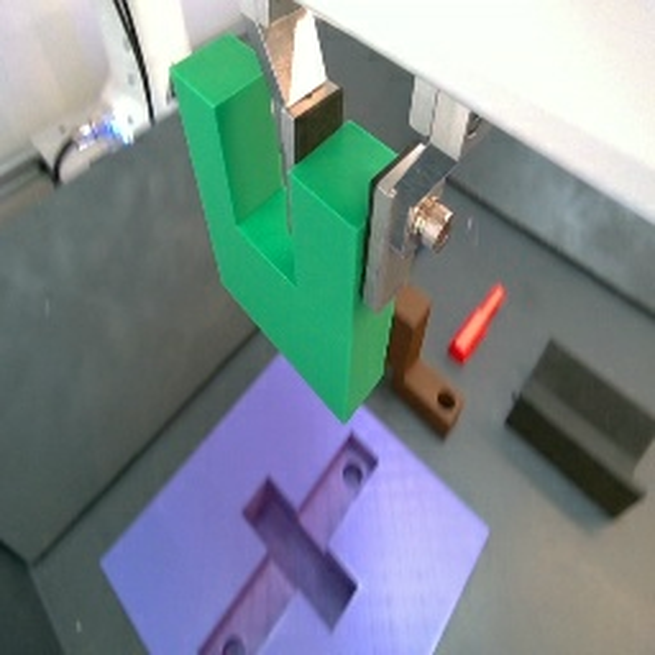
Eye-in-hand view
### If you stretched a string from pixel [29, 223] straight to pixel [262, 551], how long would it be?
12.0 in

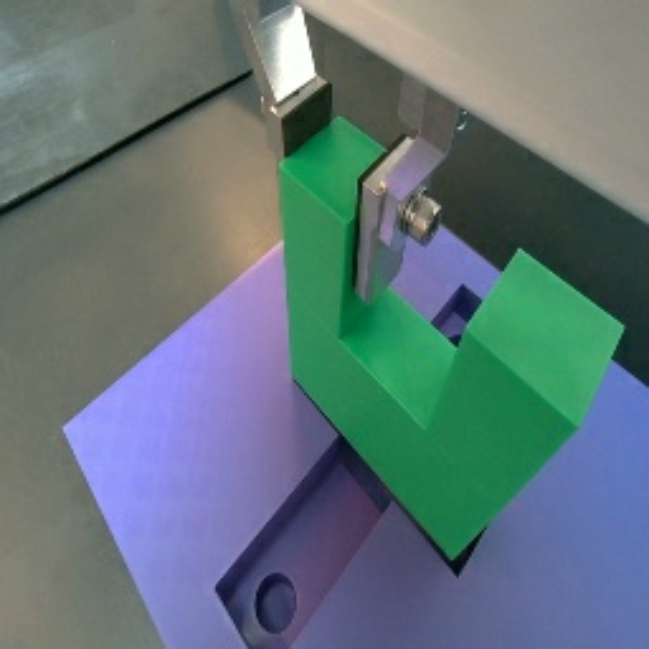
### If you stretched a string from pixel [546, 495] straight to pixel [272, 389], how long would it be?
5.3 in

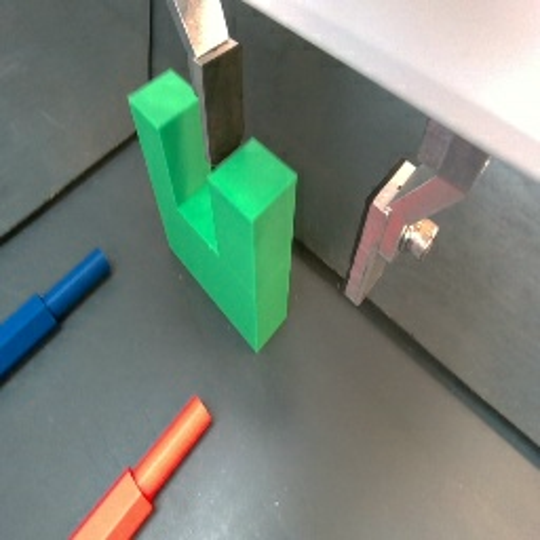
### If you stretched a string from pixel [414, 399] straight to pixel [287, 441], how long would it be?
3.3 in

